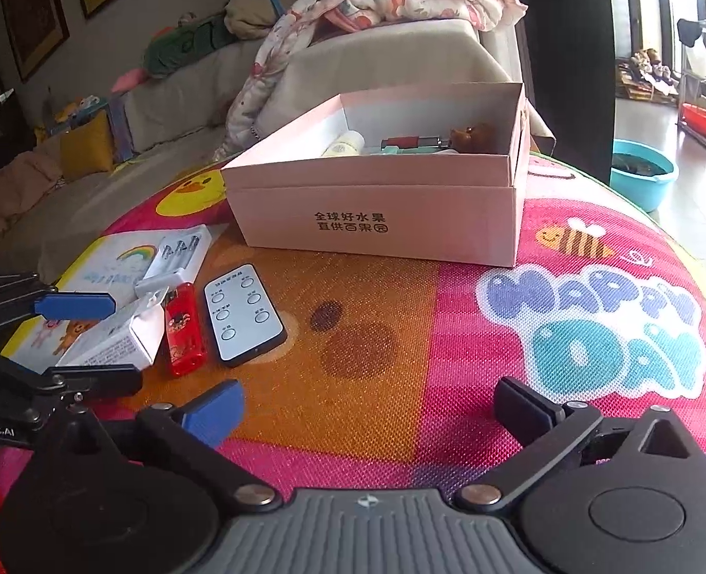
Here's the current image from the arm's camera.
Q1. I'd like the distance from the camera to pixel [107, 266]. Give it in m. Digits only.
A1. 0.338

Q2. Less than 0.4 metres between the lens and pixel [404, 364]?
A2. yes

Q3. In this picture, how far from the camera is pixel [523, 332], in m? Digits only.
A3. 0.171

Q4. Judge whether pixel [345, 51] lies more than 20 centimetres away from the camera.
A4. yes

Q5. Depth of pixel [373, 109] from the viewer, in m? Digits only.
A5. 0.368

